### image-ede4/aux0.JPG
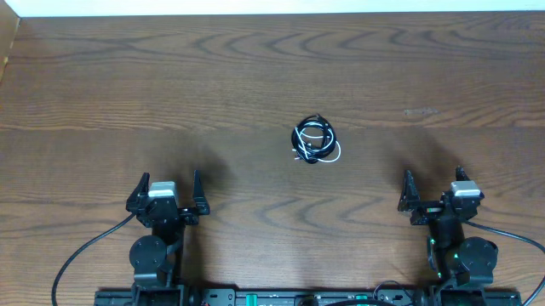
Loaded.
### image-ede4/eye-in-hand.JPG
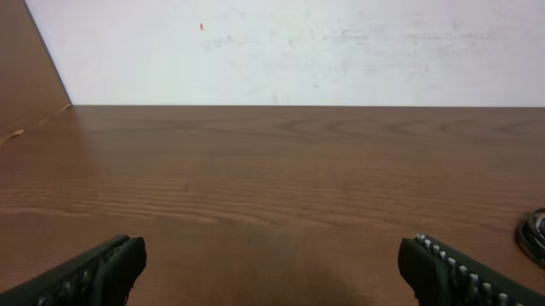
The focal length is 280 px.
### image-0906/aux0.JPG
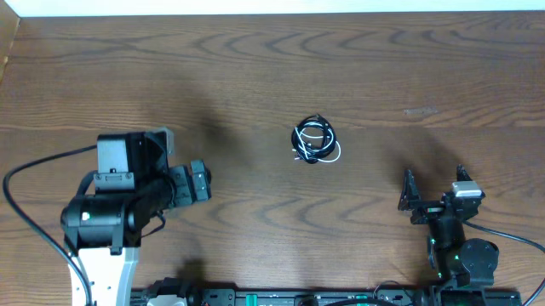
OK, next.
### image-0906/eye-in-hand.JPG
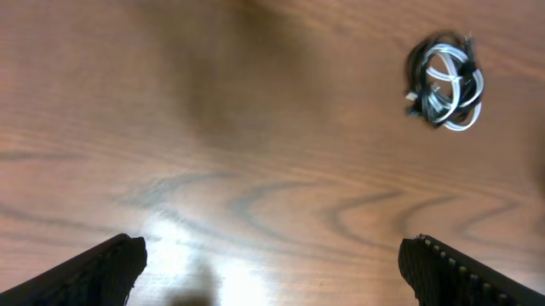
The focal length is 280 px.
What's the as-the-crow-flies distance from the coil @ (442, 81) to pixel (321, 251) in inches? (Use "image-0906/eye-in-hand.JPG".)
Approximately 10.7 inches

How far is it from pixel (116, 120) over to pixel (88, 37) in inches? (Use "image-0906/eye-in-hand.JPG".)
Approximately 3.4 inches

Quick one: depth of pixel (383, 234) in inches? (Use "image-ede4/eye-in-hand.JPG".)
Approximately 12.0 inches

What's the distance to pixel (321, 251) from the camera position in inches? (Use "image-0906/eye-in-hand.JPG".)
Approximately 12.9 inches

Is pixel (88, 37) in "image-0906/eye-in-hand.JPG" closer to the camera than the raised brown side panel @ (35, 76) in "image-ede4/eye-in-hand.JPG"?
Yes

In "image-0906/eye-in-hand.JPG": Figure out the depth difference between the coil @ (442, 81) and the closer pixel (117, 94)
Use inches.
Approximately 3.4 inches

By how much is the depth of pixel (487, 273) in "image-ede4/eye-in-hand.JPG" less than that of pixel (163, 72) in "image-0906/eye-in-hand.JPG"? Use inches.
8.6 inches

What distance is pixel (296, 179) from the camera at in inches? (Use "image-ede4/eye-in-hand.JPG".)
Approximately 15.5 inches

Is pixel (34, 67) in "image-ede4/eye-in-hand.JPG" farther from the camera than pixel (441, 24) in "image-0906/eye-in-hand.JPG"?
Yes

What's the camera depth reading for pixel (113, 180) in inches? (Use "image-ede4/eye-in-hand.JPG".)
Approximately 15.9 inches

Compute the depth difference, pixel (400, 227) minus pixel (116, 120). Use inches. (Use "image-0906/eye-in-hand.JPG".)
Approximately 3.0 inches

